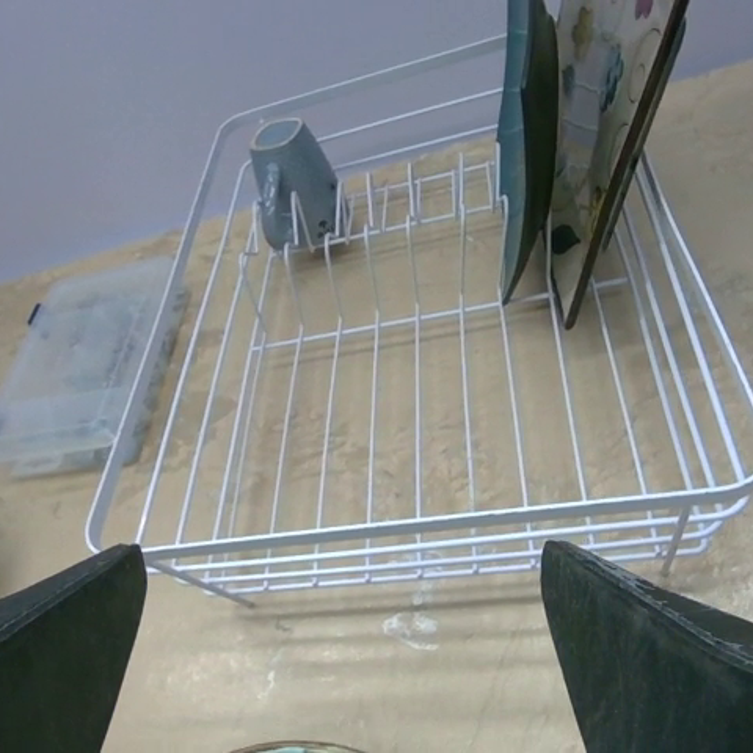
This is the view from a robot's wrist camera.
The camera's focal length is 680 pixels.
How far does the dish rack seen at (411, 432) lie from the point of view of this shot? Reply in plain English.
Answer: Looking through the camera, the dish rack seen at (411, 432) is about 17.9in away.
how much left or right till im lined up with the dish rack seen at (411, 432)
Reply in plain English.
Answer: Taken left-right from the claw, the dish rack seen at (411, 432) is located 1.9in to the right.
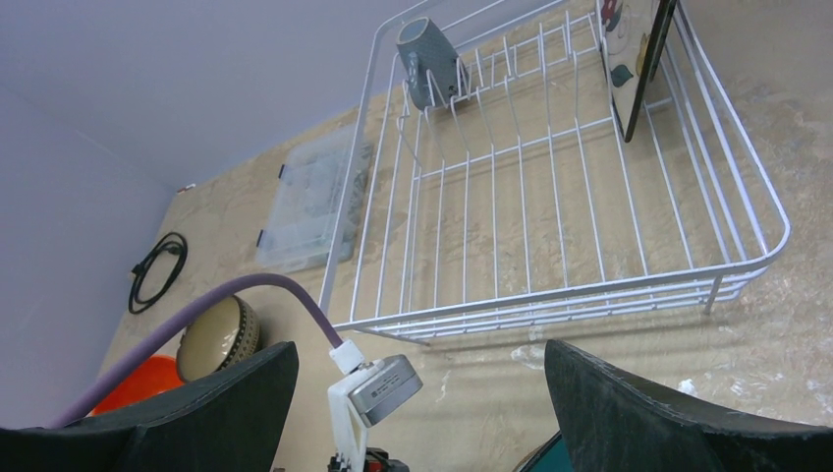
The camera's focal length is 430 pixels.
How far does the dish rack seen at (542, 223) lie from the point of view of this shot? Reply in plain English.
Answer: Looking through the camera, the dish rack seen at (542, 223) is about 16.3in away.
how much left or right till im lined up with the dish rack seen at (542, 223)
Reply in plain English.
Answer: Taken left-right from the claw, the dish rack seen at (542, 223) is located 4.7in to the right.
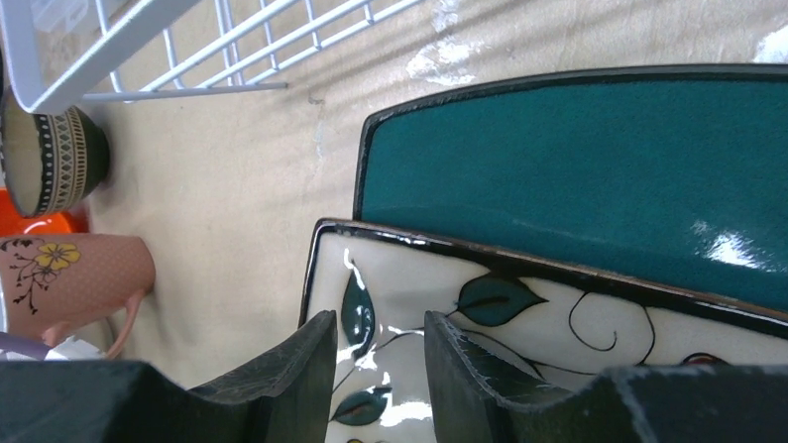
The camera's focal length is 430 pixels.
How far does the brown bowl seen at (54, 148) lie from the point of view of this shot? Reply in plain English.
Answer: Looking through the camera, the brown bowl seen at (54, 148) is about 13.2in away.
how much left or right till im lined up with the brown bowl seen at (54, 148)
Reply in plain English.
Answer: Taken left-right from the claw, the brown bowl seen at (54, 148) is located 10.1in to the left.
